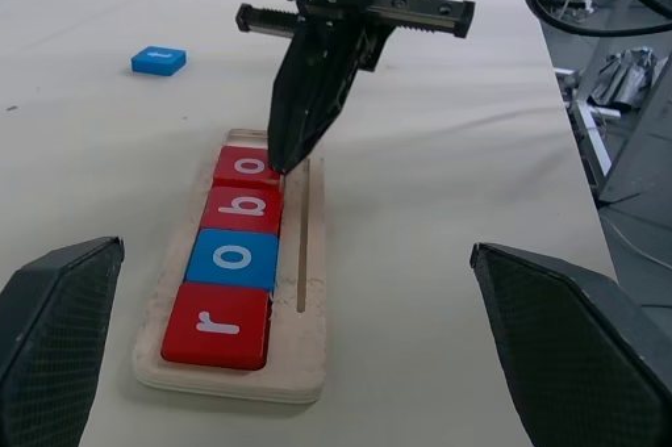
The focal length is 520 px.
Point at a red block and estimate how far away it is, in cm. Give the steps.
Position in the image: (217, 328)
Edge pixels: (170, 321), (266, 331)
Size in pixels = sqrt((266 - 170)^2 + (331 - 321)^2) = 97 px
Real size ≈ 3.2 cm
Distance = focal length * real size / size in pixels = 520 * 3.2 / 97 = 17.2 cm
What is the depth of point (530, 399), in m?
0.082
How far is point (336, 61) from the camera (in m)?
0.226
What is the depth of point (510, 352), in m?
0.089
